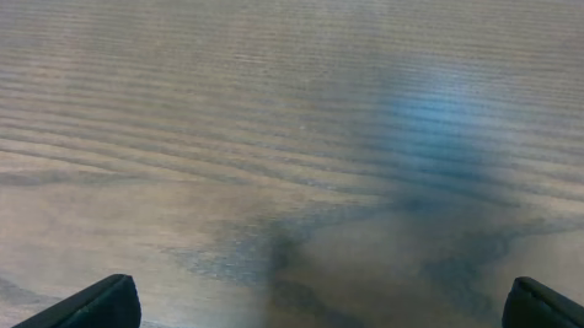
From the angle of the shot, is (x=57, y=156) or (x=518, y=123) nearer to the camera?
(x=518, y=123)

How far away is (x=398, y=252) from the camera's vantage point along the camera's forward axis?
18.3 cm

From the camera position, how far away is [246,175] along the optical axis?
207 mm

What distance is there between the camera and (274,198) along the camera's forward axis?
201mm

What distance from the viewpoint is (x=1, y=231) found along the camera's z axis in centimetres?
20.9

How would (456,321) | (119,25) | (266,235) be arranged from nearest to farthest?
(456,321), (266,235), (119,25)

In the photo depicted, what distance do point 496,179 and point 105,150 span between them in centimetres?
20.5

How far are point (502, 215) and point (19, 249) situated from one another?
9.26 inches

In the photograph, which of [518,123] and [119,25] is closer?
[518,123]

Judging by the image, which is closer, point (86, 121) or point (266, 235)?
point (266, 235)

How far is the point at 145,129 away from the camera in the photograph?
225 mm

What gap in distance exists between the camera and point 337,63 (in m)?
0.23

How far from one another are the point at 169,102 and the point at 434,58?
15.4cm

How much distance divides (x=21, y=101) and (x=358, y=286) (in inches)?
8.60

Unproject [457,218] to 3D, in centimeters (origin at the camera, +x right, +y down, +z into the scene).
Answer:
(7.9, 2.6, 18.7)

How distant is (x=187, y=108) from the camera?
228 millimetres

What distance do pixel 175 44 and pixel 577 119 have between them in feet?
0.77

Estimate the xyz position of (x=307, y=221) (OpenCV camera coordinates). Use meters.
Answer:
(0.008, 0.028, 0.194)

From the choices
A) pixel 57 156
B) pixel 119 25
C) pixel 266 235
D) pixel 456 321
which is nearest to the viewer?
pixel 456 321

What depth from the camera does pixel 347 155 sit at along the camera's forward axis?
20.6 centimetres

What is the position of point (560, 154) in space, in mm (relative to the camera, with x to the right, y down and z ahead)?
(137, -5, 194)

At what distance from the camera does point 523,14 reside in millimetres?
232

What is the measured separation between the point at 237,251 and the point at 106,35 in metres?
0.17
